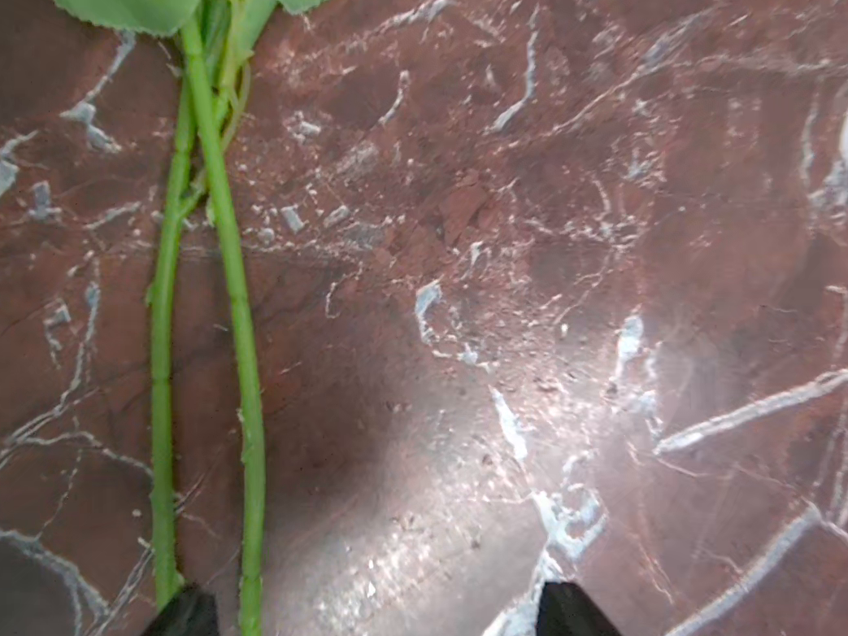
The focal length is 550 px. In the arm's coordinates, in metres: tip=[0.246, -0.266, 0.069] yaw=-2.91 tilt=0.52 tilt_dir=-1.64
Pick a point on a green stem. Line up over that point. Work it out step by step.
Green stem: at (196, 69)
Spot straight below the gripper: (342, 496)
Error right in the picture ~ -0.036 m
Error up in the picture ~ 0.104 m
Picture right, in the arm's axes = (cos(yaw), sin(yaw)) = (cos(-2.91), sin(-2.91)) = (-0.973, -0.230)
Picture up, in the arm's axes = (-sin(yaw), cos(yaw)) = (0.230, -0.973)
Move = error right * picture right + error up * picture up = -0.036 * (-0.973, -0.230) + 0.104 * (0.230, -0.973) = (0.059, -0.093) m
New position = tip + move = (0.246, -0.266) + (0.059, -0.093) = (0.305, -0.359) m
Distance to move = sqrt(0.059**2 + (-0.093)**2) = 0.110 m
Lined up to begin with (within 0.02 m)? 0.110 >= 0.02, so no
